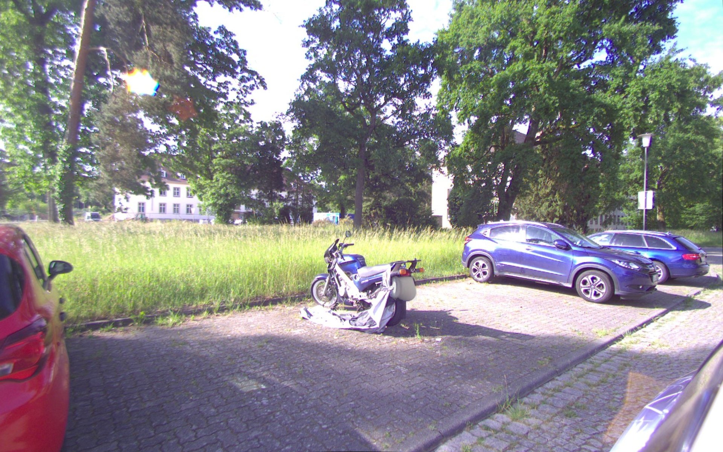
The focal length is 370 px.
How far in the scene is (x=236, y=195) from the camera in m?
45.1

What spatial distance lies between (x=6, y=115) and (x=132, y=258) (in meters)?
24.1

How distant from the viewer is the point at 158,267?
6.32m

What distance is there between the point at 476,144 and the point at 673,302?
26892mm

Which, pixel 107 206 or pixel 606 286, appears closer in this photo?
pixel 606 286

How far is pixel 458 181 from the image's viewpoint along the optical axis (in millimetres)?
34928

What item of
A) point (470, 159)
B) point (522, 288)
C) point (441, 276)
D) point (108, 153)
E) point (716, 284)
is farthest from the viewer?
point (470, 159)

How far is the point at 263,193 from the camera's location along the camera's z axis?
47.0m

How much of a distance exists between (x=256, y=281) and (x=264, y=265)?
602 mm

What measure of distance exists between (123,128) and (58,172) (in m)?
5.94

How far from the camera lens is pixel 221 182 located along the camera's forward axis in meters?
47.5

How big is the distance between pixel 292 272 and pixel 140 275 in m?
2.74

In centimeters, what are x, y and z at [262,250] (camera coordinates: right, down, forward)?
(-193, 57, 762)

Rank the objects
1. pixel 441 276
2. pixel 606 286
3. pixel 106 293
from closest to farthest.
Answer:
pixel 106 293 < pixel 606 286 < pixel 441 276

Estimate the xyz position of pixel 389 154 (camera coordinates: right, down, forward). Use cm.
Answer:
(190, -377, 2179)

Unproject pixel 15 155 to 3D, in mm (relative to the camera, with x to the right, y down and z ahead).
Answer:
(-19178, -3568, 21028)

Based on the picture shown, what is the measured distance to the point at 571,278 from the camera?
8.06 metres

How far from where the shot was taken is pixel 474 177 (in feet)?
100

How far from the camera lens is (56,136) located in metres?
20.9

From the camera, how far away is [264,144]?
163 ft

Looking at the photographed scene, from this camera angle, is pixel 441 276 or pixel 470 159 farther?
pixel 470 159

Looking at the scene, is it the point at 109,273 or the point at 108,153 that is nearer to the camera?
the point at 109,273

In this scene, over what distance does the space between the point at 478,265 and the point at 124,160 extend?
672 inches
